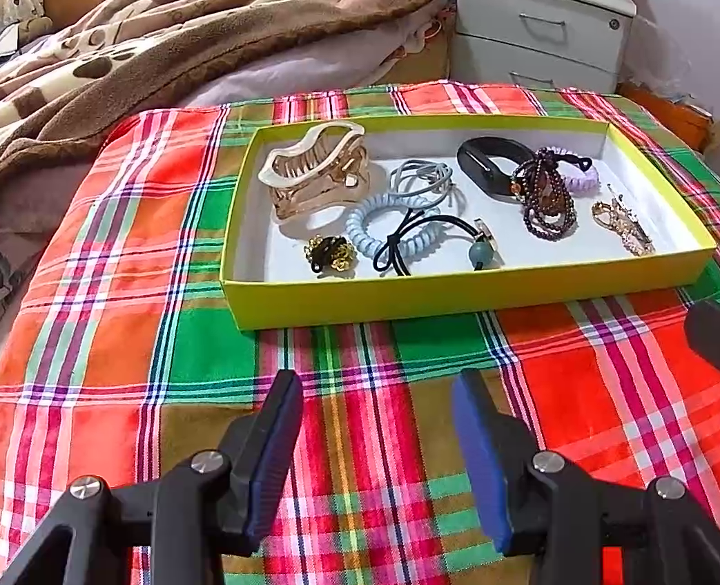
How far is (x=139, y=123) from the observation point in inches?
13.41

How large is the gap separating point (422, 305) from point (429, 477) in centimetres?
7.9

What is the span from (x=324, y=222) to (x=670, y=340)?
214 mm

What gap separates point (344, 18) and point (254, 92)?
0.711 ft

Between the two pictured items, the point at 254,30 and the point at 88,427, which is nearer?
the point at 88,427

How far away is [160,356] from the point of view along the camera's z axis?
0.633 feet

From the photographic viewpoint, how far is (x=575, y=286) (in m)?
0.197

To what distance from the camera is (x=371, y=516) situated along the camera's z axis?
14.7cm

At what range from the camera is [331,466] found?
6.34 inches

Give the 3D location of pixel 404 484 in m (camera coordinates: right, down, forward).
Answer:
(0.017, 0.076, 0.156)

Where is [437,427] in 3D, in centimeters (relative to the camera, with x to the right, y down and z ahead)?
(3.2, 5.7, 17.0)

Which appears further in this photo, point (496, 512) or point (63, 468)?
point (63, 468)

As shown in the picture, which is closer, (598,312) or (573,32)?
(598,312)

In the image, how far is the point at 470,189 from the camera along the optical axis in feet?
0.885

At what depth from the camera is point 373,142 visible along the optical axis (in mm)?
290

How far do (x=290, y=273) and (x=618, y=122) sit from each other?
0.359 meters

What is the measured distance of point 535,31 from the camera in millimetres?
726

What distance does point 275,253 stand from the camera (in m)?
0.237

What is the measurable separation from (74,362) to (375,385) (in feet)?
0.524

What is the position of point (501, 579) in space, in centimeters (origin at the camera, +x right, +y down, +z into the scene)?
(5.1, 10.8, 12.6)

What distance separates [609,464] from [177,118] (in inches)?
16.22

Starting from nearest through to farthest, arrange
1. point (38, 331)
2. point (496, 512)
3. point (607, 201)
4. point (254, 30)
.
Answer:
point (496, 512) < point (38, 331) < point (607, 201) < point (254, 30)

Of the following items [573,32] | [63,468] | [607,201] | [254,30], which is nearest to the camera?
[63,468]
